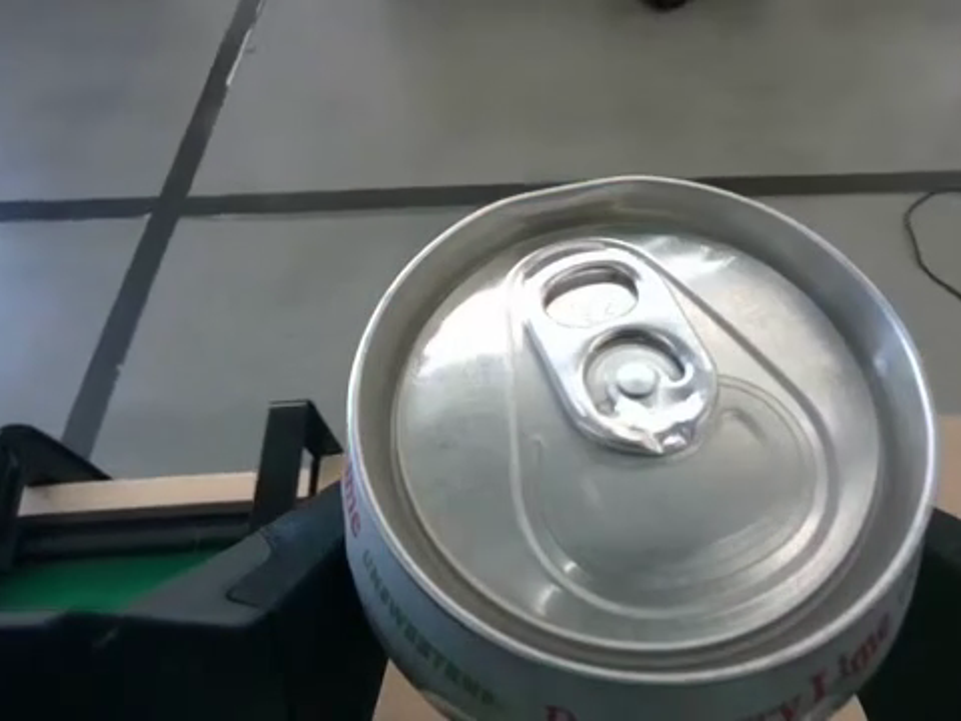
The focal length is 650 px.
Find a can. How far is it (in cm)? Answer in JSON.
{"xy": [641, 477], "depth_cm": 6.9}
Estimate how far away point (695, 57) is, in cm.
210.5
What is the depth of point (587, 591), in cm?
6.5
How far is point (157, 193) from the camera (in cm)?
180.0
